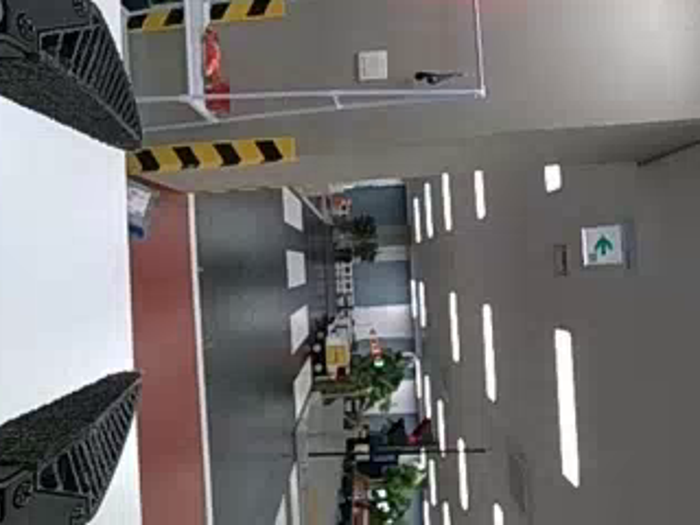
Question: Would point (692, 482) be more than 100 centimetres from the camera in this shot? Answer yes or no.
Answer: Yes

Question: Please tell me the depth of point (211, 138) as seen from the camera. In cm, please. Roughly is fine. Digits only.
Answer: 206

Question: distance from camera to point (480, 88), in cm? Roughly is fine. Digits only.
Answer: 183

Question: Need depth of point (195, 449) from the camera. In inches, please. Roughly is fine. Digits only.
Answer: 113

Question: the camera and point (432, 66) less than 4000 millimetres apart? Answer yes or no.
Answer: Yes

